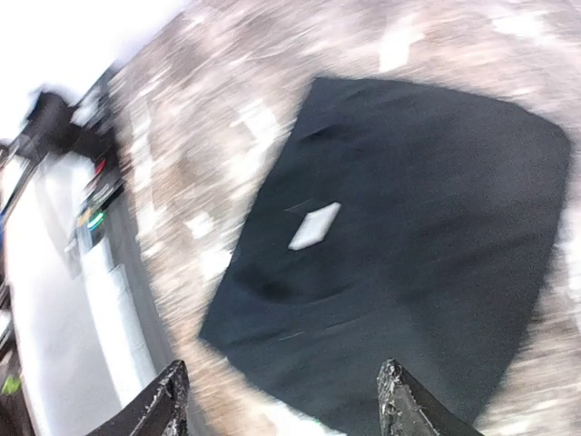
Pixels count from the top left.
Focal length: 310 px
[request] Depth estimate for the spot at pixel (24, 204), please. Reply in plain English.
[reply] It's 22.2 inches away.
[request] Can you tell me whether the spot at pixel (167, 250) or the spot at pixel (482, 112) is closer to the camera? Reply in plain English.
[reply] That would be the spot at pixel (482, 112).
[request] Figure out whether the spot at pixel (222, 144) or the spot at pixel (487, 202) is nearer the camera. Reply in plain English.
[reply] Looks like the spot at pixel (487, 202).
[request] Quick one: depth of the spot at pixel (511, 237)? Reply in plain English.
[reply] 7.2 inches.
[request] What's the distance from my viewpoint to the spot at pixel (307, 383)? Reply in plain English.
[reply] Its depth is about 8.9 inches.
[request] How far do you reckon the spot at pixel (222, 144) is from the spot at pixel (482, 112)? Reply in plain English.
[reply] About 9.8 inches apart.
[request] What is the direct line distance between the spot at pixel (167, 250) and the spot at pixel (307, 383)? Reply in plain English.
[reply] Looks like 7.7 inches.
